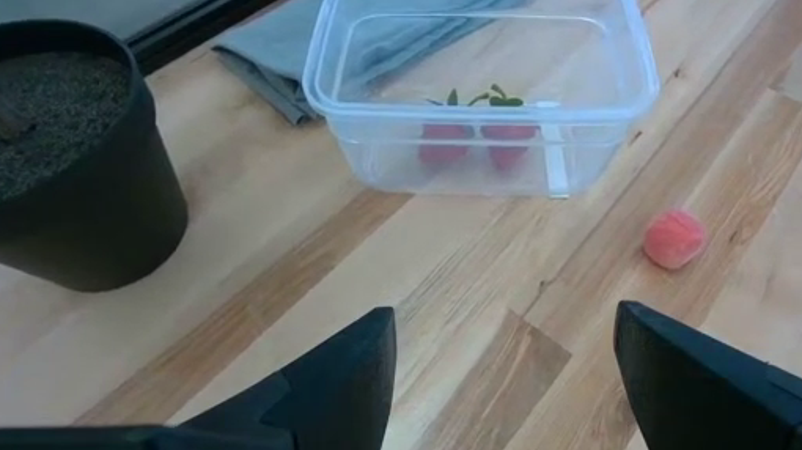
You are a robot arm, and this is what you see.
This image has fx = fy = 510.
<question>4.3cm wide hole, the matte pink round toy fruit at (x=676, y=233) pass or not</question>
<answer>yes</answer>
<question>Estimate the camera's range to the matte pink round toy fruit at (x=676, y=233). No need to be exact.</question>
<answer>I'd estimate 28cm.</answer>
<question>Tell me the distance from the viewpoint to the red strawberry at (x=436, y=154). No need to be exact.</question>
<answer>Somewhere near 27cm.</answer>
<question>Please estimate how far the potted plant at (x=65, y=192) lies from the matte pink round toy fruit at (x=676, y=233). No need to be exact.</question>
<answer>The distance is about 29cm.</answer>
